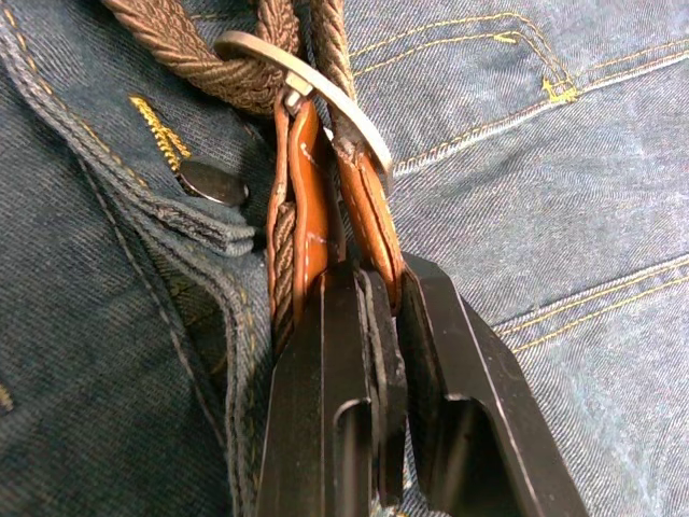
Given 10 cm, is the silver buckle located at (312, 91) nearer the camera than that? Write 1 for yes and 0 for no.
1
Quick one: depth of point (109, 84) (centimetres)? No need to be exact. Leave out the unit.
9
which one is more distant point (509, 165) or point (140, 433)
point (509, 165)
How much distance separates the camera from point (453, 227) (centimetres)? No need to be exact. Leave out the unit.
12
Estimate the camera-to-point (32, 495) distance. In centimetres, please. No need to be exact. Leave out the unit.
8
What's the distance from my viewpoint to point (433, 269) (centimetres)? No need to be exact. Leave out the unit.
8
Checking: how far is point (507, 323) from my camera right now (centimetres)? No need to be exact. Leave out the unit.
11
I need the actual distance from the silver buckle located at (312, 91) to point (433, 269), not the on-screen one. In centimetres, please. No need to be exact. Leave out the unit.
4
